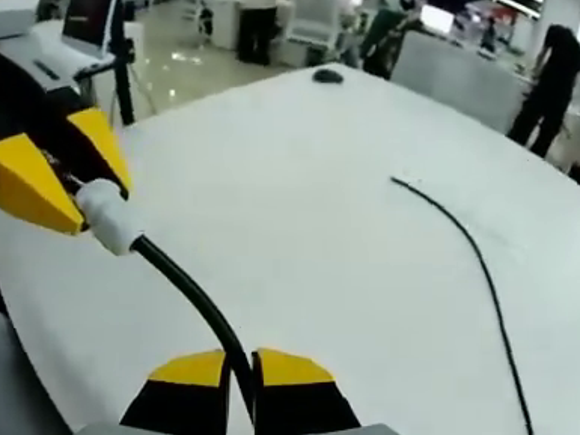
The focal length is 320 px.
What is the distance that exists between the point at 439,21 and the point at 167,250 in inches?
140.35

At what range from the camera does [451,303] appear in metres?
0.35

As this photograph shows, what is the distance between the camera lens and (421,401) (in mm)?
259

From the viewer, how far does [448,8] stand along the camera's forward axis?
2.50m

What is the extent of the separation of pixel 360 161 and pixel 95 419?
1.791 ft

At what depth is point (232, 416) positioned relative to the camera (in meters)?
0.23

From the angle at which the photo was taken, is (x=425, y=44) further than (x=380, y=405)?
Yes

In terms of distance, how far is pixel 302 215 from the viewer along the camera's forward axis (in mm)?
436

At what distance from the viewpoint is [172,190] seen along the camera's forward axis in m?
0.43

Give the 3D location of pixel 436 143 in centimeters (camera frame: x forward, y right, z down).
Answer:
(70.0, 35.9, -16.8)

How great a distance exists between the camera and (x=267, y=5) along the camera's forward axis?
284.0 cm

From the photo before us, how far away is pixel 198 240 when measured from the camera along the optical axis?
372mm

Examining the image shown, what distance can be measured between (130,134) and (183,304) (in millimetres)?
386

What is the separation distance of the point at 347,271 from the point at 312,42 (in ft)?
9.28

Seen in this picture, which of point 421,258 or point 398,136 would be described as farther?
point 398,136

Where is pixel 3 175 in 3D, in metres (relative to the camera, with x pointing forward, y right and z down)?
(0.082, -0.105, -0.014)

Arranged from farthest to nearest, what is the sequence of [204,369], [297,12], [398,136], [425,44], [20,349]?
[297,12] → [425,44] → [398,136] → [20,349] → [204,369]

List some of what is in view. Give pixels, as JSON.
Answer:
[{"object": "cable gland", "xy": [107, 214]}]
